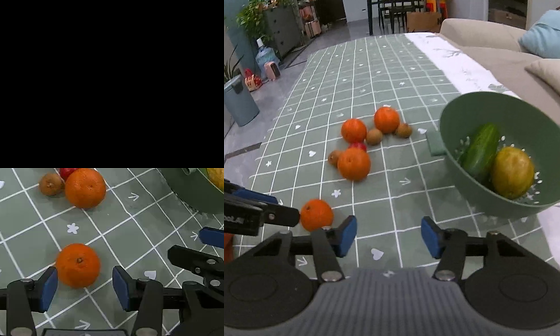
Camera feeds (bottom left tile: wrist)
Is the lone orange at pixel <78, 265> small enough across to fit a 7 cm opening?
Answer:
yes
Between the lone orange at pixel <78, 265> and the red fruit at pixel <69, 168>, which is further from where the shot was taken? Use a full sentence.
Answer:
For the red fruit at pixel <69, 168> versus the lone orange at pixel <78, 265>, the deeper object is the red fruit.
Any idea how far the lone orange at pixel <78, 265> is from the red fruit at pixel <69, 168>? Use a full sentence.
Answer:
The real-world distance between the lone orange at pixel <78, 265> and the red fruit at pixel <69, 168> is approximately 12.0 cm.
